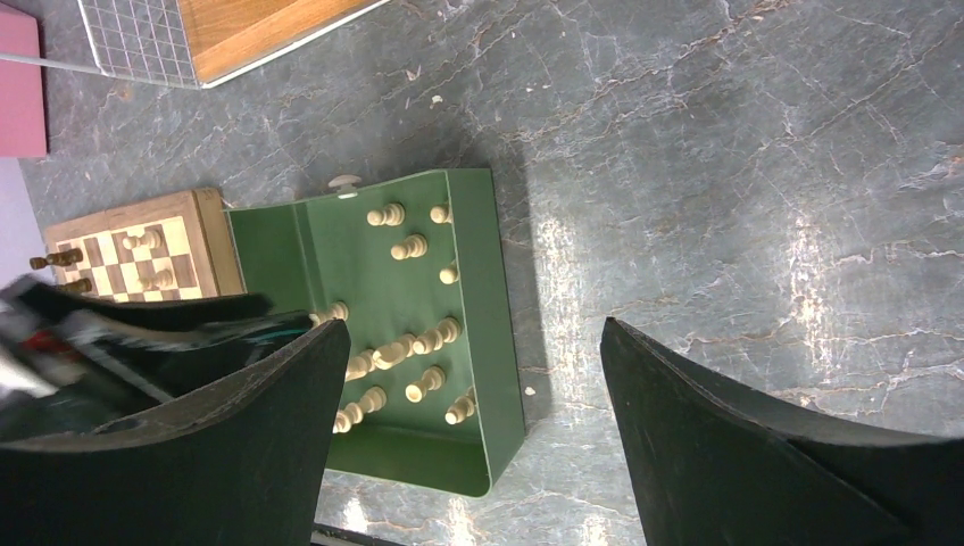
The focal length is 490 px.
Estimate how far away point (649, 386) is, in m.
0.11
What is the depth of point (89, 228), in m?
0.50
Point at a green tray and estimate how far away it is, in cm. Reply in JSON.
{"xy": [316, 261], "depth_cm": 39.8}
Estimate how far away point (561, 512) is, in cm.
34.3
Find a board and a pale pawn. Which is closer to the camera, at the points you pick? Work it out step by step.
Board: at (182, 215), depth ≈ 42.9 cm
Pale pawn: at (390, 215), depth ≈ 33.9 cm
Depths: 33.9 < 42.9
Closer to the camera: pale pawn
